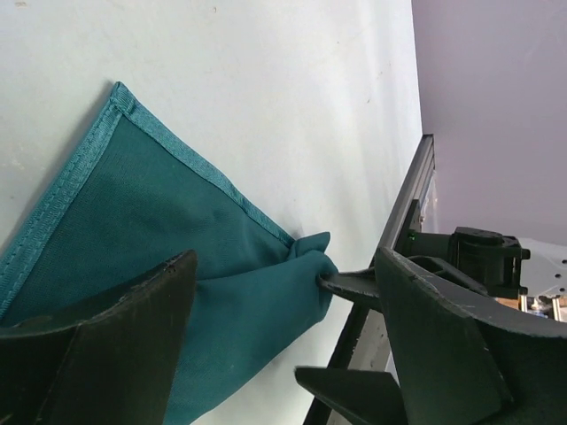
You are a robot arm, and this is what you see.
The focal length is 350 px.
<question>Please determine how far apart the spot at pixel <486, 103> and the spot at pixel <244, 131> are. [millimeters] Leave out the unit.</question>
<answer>609</answer>
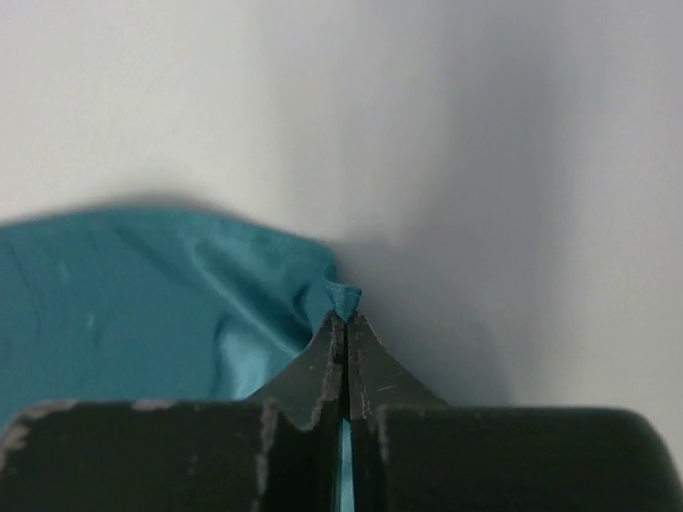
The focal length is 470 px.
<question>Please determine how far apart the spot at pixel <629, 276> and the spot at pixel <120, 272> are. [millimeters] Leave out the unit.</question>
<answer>191</answer>
